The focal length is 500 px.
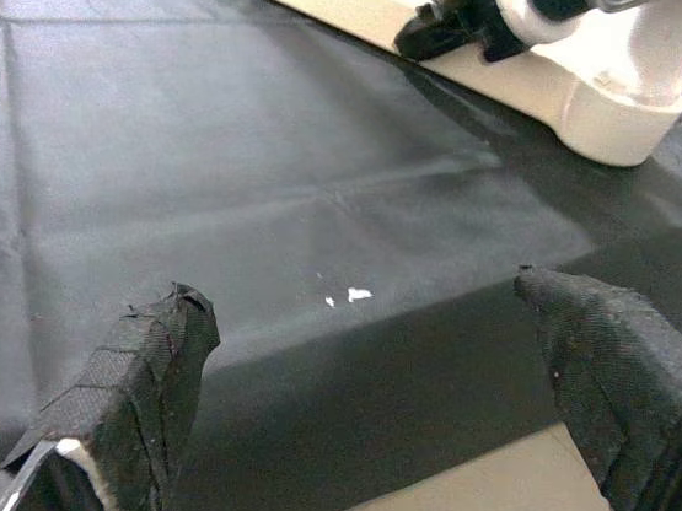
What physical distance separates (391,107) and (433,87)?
0.053 metres

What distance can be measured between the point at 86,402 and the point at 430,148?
26.4 centimetres

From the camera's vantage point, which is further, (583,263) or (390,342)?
(583,263)

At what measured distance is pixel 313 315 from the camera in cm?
19.4

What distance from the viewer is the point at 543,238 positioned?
254 mm

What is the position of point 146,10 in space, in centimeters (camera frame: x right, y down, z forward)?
(-14.5, -18.3, 36.2)

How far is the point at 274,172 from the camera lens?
0.252 m

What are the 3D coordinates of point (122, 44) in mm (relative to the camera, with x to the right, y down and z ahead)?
(-143, -138, 318)

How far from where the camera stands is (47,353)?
16.1 cm

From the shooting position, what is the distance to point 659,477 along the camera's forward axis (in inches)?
2.63

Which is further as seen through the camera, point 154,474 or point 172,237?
point 172,237

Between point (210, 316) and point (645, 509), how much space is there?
8.1cm

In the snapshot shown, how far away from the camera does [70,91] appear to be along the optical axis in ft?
0.882

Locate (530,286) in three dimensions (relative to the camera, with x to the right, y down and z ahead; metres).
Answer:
(0.039, 0.007, 0.102)

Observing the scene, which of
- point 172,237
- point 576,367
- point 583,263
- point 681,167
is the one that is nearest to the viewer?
point 576,367

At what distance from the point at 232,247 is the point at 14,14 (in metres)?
0.253

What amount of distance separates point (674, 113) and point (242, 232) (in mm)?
262

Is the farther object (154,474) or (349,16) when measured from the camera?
(349,16)

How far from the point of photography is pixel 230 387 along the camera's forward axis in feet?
0.549

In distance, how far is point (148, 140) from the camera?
0.824 feet

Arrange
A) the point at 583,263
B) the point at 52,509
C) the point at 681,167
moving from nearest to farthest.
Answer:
the point at 52,509, the point at 583,263, the point at 681,167

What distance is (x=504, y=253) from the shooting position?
0.789ft

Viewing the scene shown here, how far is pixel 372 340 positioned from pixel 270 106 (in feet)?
0.555
